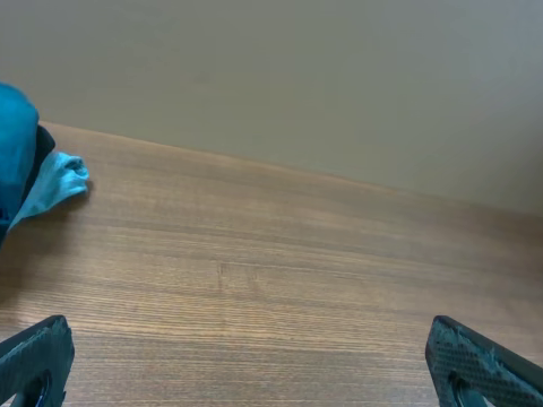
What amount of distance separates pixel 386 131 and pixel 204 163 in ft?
1.055

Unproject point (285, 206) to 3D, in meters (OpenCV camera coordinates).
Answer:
(0.020, 0.004, 0.533)

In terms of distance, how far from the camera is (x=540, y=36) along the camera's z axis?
597 mm

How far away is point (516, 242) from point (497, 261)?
0.419 ft

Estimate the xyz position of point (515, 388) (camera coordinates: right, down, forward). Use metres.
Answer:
(0.043, 0.033, 0.067)

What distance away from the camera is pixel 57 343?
0.085 meters

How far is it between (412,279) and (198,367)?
301 millimetres

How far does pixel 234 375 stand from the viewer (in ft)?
0.912

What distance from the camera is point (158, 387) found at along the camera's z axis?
25.2cm

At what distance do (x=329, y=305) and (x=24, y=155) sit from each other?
311 mm

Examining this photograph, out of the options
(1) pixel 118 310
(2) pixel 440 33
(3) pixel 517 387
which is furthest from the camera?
(2) pixel 440 33

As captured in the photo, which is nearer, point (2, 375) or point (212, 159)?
point (2, 375)

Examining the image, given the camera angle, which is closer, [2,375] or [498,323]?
[2,375]

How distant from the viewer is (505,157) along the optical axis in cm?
72.4

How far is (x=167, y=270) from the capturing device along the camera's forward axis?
35.0 cm

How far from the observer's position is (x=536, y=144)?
71.7cm

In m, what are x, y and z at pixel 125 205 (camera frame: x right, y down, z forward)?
(-0.170, 0.002, 0.418)

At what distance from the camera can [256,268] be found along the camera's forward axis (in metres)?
0.394

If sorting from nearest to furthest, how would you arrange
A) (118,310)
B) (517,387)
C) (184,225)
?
(517,387) → (118,310) → (184,225)

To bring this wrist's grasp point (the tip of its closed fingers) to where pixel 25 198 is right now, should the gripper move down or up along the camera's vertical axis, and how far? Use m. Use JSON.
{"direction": "up", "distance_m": 0.038}

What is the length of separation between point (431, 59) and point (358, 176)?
0.743ft

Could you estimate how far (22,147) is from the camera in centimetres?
28.7

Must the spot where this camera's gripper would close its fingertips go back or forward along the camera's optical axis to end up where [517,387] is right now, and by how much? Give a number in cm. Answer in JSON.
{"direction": "back", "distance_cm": 2.8}

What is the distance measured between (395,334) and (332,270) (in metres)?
0.095

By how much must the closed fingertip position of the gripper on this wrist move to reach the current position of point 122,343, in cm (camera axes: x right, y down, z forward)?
(-10.7, 7.2, 17.7)

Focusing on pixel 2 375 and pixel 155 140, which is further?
pixel 155 140

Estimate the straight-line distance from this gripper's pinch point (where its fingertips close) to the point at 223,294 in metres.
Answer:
0.260
